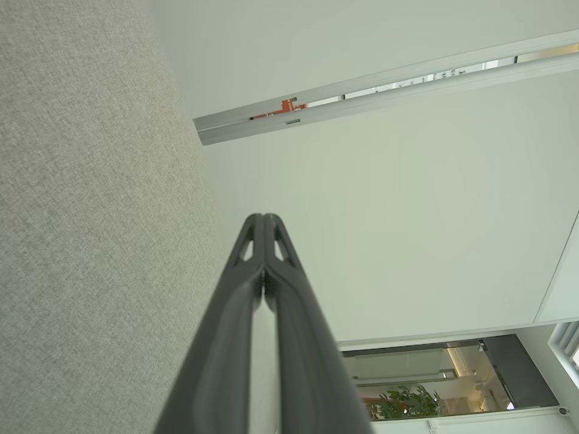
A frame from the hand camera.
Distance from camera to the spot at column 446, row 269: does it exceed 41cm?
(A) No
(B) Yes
B
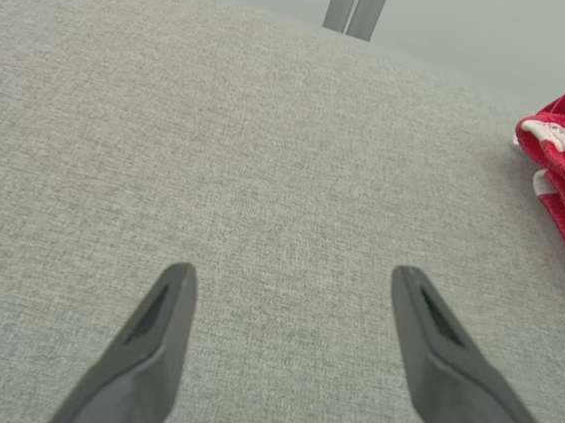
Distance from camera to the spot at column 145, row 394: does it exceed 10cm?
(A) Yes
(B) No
B
